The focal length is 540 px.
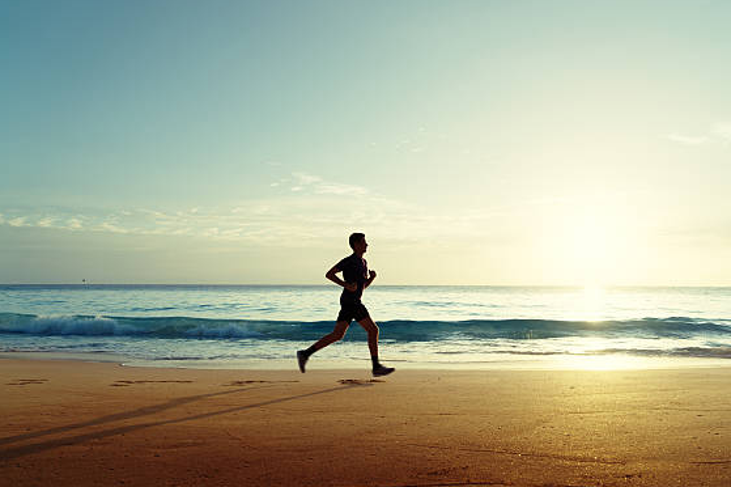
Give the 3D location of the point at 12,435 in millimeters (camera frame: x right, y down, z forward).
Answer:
(-2683, 1458, 4138)

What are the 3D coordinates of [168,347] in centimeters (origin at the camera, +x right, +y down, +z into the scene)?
(-557, 294, 1526)

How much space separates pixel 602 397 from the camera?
19.2 feet

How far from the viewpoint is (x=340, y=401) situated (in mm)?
5898

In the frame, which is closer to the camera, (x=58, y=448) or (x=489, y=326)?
(x=58, y=448)

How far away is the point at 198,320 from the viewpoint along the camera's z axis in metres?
25.6

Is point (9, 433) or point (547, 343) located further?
point (547, 343)

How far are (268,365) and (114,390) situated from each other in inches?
160

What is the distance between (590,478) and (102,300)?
56221 millimetres

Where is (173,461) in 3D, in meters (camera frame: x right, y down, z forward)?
(-1.23, 1.40, 3.47)

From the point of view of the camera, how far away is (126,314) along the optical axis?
32.9 m

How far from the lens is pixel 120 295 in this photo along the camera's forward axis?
6832cm

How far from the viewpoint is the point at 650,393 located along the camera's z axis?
6158 mm

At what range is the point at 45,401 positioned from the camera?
5.77m

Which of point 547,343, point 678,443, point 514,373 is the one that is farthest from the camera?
point 547,343

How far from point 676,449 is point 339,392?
3922mm

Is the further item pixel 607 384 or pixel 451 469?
pixel 607 384

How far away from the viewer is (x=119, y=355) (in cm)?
1300

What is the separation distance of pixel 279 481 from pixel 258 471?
227mm

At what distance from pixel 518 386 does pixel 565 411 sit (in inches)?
73.3

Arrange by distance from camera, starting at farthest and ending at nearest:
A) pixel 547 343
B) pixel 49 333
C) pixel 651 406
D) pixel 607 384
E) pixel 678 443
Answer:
1. pixel 49 333
2. pixel 547 343
3. pixel 607 384
4. pixel 651 406
5. pixel 678 443

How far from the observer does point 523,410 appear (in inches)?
204

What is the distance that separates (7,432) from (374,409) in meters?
3.09
